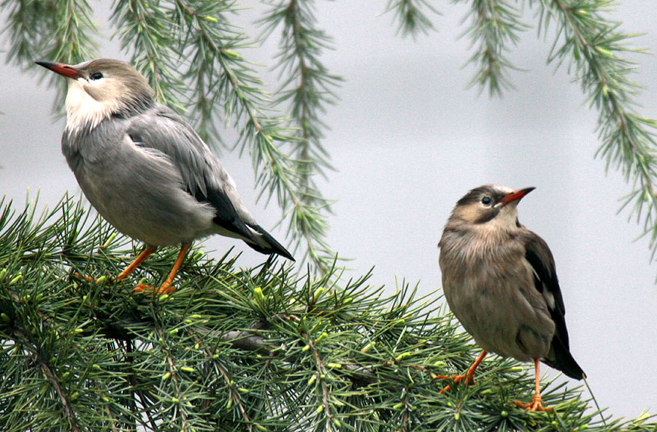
Q1. How wide is the brown bird @ (504,285), so I know how far to open the claw?
A1. 7.5 cm

Q2. For the log: distance between the gray bird @ (148,166) and the brown bird @ (504,285)?
A2. 26.5 cm

Q3. From this vantage point, how far off is the gray bird @ (148,166)?
A3. 72.4 cm

Q4. What's the minimum gripper opening that fits around the gray bird @ (148,166)?
A4. 9.2 cm

Q5. What's the biggest dimension of the gray bird @ (148,166)?
A5. 22.6 cm

